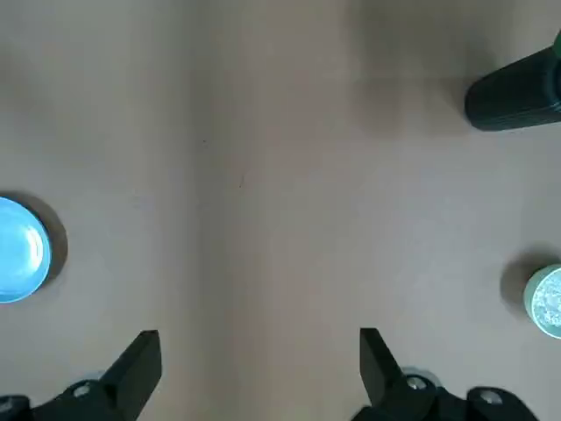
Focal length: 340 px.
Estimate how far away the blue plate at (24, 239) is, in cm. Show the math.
Real size ~ 16.5 cm
Edges: (25, 209), (25, 296)
Size in pixels = 296 - 209 = 87 px
Distance = focal length * real size / size in pixels = 340 * 16.5 / 87 = 64.5 cm
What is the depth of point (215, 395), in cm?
67.4
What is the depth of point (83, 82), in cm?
59.6
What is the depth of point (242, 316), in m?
0.65
